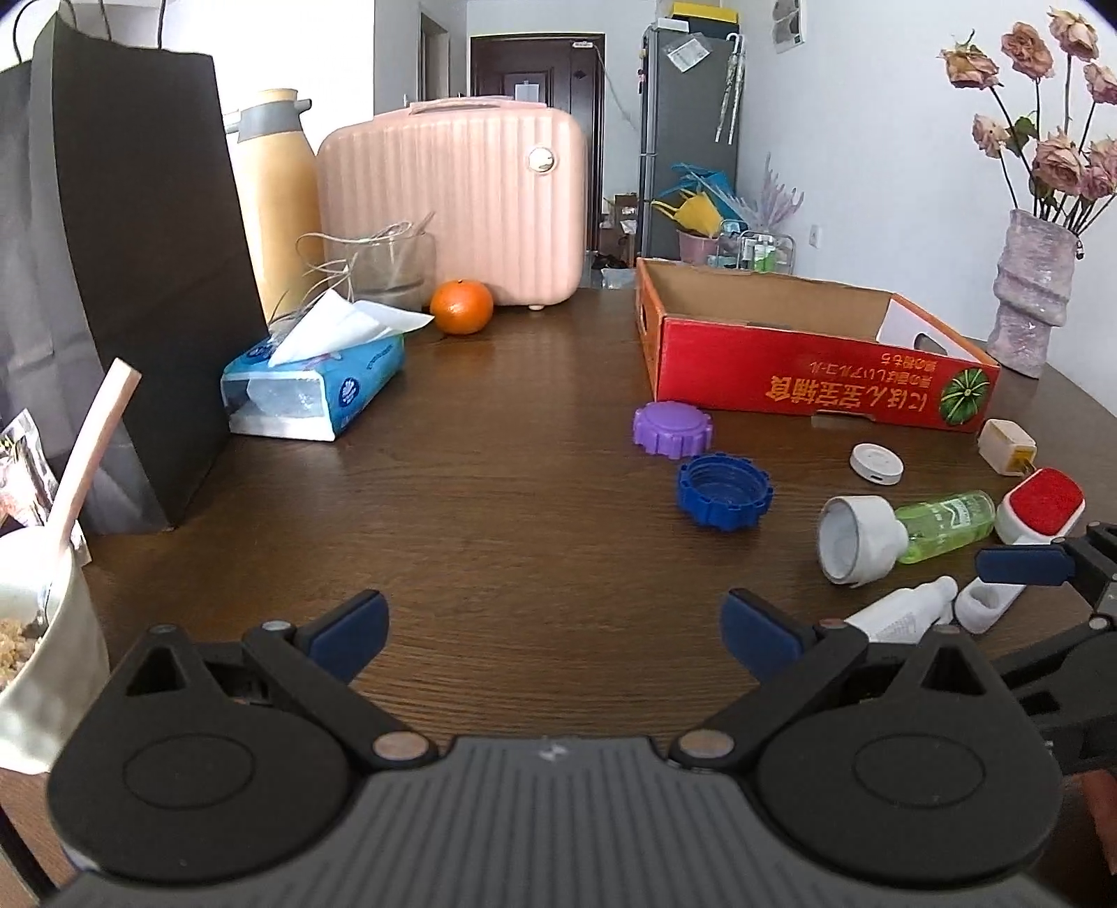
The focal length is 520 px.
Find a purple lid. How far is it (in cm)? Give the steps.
Pixel: (672, 430)
Edge pixels: (633, 430), (712, 430)
Size in pixels = 712 - 633 = 79 px
Physical size ≈ 5.3 cm
Depth = focal length · physical size / size in pixels = 520 · 5.3 / 79 = 34.9 cm
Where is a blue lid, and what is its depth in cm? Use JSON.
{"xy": [731, 487], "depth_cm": 29.2}
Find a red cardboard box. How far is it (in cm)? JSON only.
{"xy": [727, 339], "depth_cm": 35.3}
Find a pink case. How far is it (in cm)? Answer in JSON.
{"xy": [498, 168], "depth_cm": 48.4}
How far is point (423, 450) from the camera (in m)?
0.340
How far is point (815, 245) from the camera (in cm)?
172.7
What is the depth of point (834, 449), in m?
0.347
